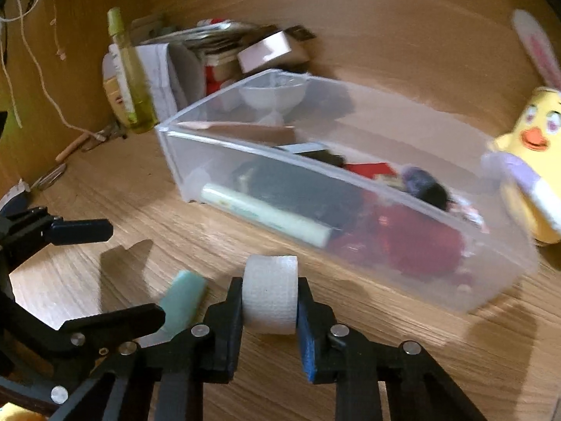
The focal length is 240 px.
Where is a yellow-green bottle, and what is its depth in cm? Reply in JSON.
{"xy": [129, 73], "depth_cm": 25.4}
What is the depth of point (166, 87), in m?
0.254
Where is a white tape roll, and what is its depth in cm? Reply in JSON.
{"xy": [271, 277], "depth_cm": 10.5}
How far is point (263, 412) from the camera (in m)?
0.101
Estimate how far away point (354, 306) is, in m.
0.139
